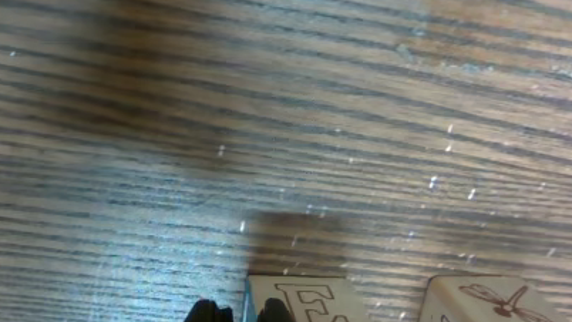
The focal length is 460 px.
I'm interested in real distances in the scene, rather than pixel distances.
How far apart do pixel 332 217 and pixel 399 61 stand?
45 mm

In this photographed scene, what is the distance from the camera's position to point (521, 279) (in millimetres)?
148

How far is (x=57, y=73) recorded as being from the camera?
0.338ft

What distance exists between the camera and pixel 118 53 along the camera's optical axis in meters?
0.10

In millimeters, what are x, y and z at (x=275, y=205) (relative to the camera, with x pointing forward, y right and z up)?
(126, -3, -12)

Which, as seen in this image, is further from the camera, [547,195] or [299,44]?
[547,195]

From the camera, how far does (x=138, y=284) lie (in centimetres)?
12.6

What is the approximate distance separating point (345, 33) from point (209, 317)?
72mm

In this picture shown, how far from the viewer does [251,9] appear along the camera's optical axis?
0.353ft

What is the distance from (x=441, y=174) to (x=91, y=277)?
101 millimetres

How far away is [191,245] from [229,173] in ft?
0.08

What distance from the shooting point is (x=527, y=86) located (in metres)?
0.13

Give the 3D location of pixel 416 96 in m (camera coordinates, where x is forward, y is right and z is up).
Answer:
(0.123, 0.033, 0.017)

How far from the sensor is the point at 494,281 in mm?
145

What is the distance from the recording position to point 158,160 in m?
0.12

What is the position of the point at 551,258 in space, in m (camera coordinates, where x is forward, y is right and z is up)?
(0.150, 0.080, -0.030)

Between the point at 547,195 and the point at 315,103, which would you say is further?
the point at 547,195

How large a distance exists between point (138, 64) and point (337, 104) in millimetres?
50

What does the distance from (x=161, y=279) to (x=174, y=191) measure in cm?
2.8

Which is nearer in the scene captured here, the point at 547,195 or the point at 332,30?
the point at 332,30

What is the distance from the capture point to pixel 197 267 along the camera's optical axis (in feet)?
0.42
